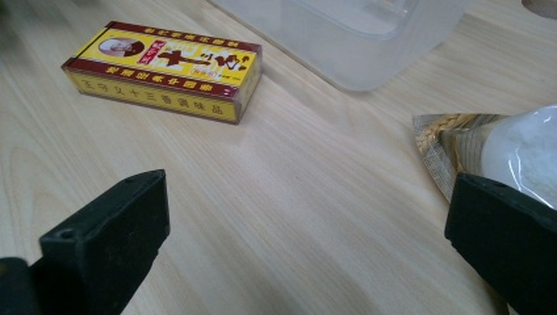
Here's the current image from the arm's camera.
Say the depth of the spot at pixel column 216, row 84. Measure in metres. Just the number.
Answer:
0.176
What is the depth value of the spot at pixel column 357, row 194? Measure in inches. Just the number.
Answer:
6.3
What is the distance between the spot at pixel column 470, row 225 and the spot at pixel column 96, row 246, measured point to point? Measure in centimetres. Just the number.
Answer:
9.3
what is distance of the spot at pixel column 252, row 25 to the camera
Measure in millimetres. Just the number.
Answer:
248
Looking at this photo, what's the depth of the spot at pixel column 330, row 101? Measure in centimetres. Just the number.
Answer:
20.2
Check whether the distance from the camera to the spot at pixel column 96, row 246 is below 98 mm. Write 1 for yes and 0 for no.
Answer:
1
